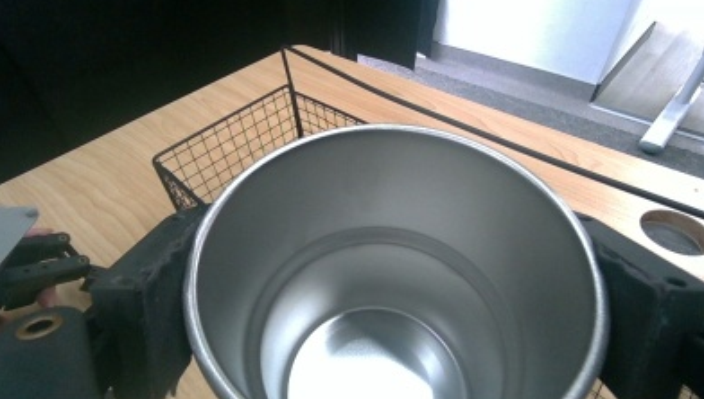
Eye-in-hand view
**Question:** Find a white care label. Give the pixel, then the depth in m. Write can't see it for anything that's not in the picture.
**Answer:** can't see it

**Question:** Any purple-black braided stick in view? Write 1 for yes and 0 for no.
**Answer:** 0

**Question:** At which pixel can you see a steel cup, and how far away, in m? Write can't see it for anything that's not in the picture.
**Answer:** 392,275, 0.118 m

